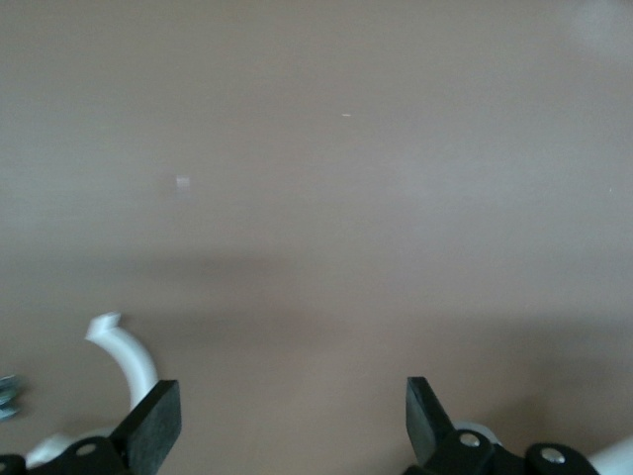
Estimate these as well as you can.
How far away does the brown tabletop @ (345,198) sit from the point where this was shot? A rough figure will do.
18 inches
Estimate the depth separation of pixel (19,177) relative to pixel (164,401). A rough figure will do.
12 inches
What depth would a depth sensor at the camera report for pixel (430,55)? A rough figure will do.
17 inches
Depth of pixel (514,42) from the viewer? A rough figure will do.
17 inches
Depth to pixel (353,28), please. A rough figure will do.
17 inches
